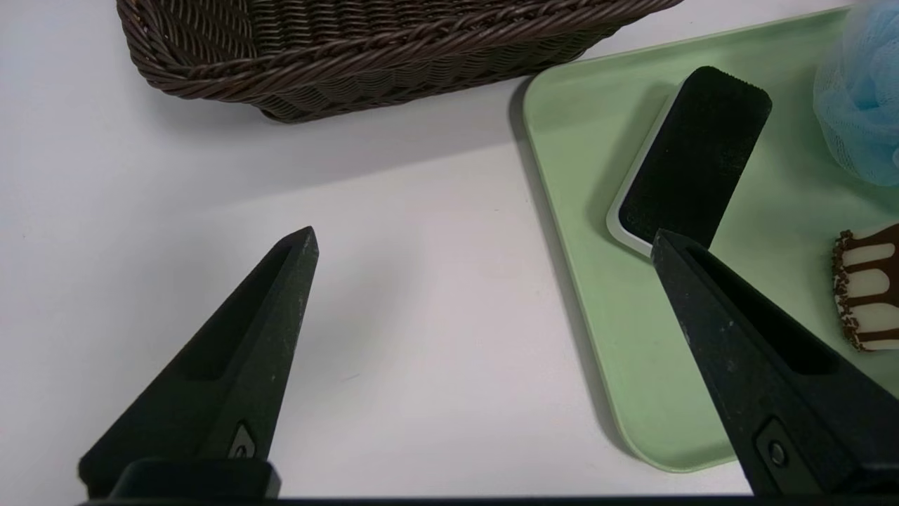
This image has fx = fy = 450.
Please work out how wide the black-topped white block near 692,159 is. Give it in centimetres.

6.0 centimetres.

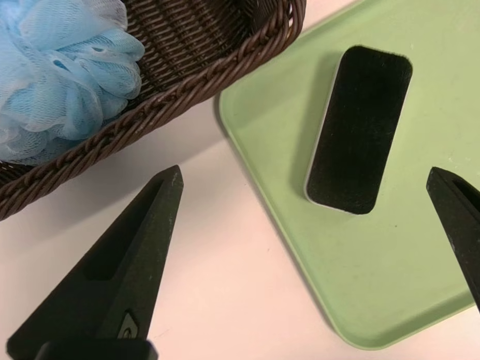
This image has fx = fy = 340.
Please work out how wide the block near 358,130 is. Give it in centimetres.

5.6 centimetres.

